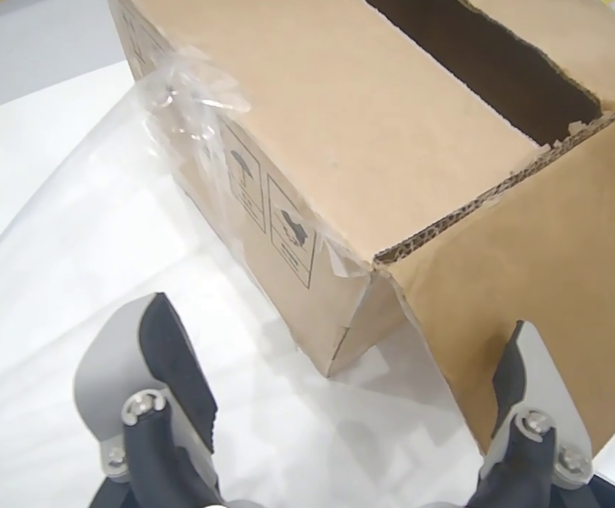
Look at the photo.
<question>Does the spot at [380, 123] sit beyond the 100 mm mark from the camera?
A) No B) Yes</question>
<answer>B)</answer>
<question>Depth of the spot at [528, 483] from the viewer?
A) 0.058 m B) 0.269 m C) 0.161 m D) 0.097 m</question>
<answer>A)</answer>
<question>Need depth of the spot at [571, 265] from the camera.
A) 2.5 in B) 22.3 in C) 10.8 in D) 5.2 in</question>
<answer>D)</answer>
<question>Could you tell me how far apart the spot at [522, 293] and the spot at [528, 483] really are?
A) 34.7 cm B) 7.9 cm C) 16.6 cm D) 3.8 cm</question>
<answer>B)</answer>
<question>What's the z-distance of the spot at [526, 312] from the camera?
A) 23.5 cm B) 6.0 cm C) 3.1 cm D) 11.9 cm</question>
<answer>D)</answer>
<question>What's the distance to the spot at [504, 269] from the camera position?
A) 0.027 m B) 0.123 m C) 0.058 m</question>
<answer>B)</answer>
